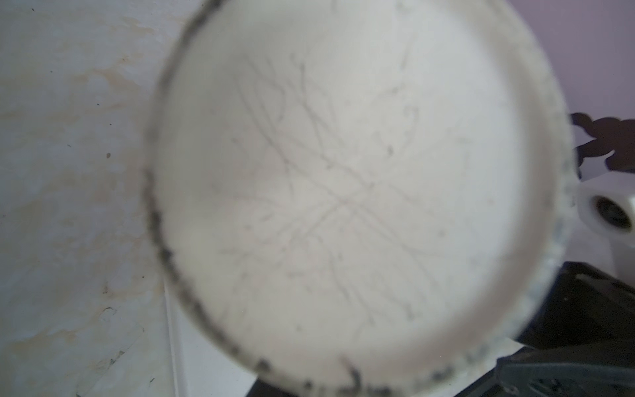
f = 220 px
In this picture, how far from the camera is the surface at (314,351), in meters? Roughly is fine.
0.07 meters from the camera.
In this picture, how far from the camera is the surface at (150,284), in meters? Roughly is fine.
0.25 meters from the camera.
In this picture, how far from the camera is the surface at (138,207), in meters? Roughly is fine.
0.27 meters from the camera.
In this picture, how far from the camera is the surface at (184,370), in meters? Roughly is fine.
0.23 meters from the camera.
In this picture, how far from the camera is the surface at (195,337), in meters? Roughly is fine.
0.24 meters from the camera.
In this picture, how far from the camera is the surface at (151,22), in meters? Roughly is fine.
0.35 meters from the camera.
